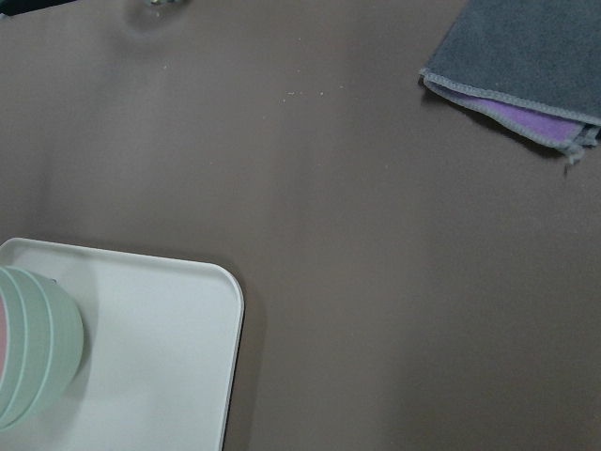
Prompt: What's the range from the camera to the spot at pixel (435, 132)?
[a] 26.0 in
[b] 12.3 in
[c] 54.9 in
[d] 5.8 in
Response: [b]

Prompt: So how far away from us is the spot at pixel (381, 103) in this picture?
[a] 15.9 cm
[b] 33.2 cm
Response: [b]

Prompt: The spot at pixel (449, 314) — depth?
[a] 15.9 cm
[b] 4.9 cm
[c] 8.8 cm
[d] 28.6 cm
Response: [d]

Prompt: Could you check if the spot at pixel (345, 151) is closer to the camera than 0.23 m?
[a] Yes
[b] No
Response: [b]

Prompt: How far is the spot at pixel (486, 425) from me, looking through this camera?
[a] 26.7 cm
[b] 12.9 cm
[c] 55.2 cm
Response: [a]

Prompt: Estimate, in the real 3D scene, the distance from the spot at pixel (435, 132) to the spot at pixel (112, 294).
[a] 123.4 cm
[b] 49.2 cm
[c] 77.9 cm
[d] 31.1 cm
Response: [d]

